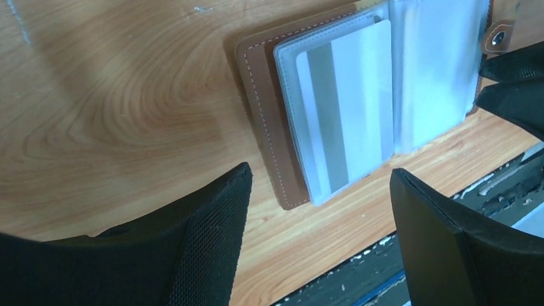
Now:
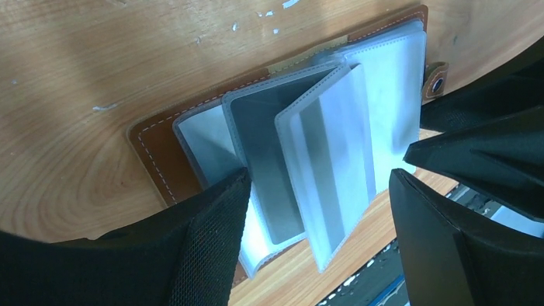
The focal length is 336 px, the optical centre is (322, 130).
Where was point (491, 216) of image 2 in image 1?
[532, 209]
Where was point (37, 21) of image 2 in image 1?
out of view
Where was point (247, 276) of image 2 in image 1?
[296, 205]
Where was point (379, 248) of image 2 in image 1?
hidden
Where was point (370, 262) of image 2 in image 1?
hidden
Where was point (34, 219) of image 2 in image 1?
[137, 101]
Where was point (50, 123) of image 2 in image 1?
[161, 15]
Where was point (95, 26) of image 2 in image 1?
out of view
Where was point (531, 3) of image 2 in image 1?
out of view
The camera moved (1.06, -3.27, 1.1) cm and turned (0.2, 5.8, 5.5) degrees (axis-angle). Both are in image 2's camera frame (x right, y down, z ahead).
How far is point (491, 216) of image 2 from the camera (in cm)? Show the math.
Match in image 1: (532, 209)
Lens distortion: small
With the camera's turn undone = (532, 209) rotated by (-0.2, -5.8, -5.5) degrees = (494, 188)
Disparity in y = 188 - 216 = -28 px
Pixels from centre = 188 - 130 = 58 px
Depth = (focal length × move down - pixels from centre × move ahead) / disparity = (336 × (-3.27) - 58 × 1.1) / (-28) = (-1098.72 - 63.8) / (-28) = -1162.52 / (-28) = 41.5 cm
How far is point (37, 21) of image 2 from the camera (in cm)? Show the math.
Match in image 1: out of view, so can't triangulate
Depth by eye ≈ 9.1 cm
